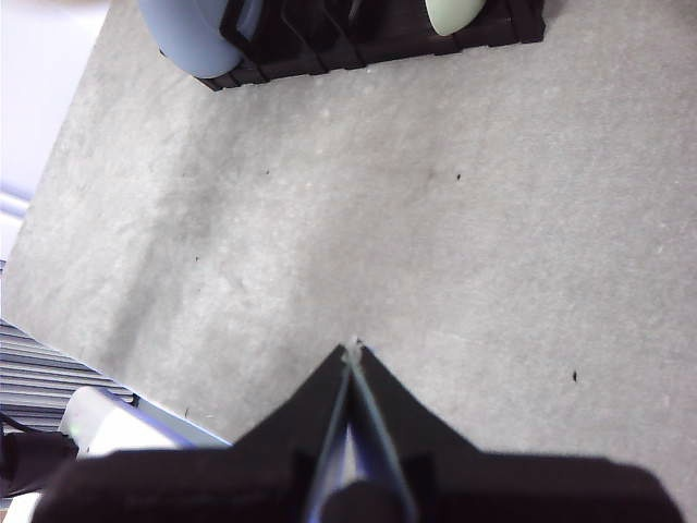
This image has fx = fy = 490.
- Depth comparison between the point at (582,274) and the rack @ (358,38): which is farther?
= rack @ (358,38)
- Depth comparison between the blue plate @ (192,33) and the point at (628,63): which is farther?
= blue plate @ (192,33)
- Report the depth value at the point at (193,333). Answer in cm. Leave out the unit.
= 50
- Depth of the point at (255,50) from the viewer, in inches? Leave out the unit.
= 21
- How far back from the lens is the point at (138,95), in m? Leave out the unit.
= 0.73
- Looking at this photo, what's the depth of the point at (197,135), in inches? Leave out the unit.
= 24
